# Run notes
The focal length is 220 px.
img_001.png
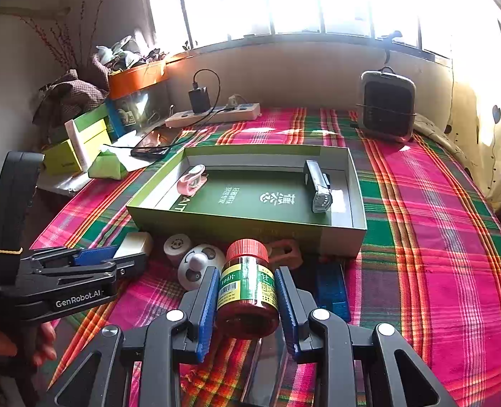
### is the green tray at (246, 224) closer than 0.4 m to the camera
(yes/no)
yes

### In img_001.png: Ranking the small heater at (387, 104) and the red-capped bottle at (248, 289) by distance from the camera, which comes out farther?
the small heater

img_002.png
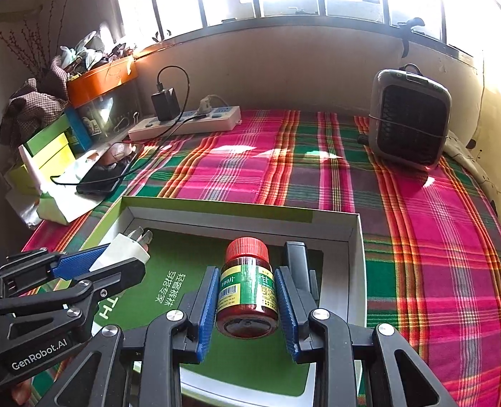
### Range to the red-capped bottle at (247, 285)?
0.099 m

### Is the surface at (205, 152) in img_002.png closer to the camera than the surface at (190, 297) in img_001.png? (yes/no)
no

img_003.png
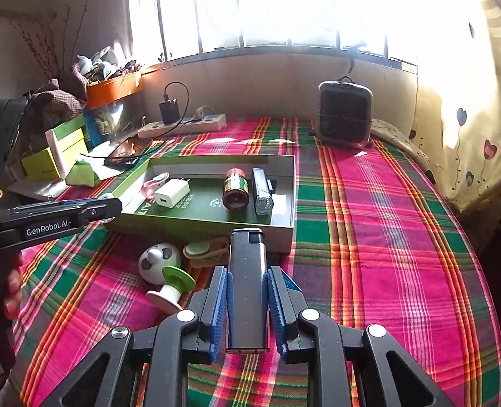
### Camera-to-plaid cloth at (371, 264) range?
0.188 m

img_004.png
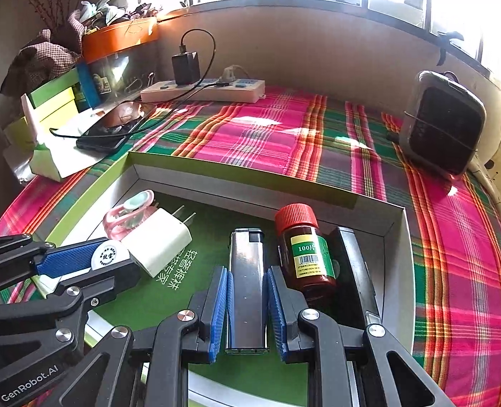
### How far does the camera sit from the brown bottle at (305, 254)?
0.113 m

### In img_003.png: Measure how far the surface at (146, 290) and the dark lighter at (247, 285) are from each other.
0.126 m

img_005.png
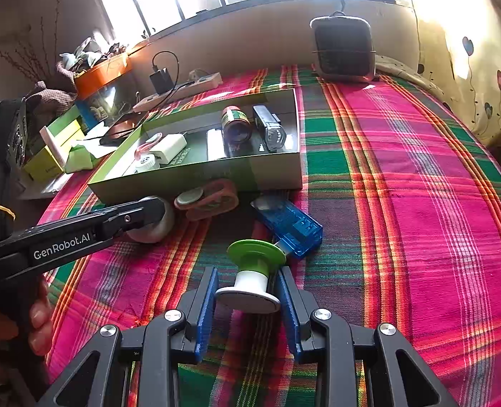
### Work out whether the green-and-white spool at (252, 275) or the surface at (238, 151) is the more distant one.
the surface at (238, 151)

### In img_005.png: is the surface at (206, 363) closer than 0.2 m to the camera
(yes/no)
yes

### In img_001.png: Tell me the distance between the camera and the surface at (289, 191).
0.257 m

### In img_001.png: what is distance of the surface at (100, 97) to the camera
0.472 m

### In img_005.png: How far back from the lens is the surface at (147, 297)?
0.135 m

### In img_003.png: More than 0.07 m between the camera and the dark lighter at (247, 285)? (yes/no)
yes

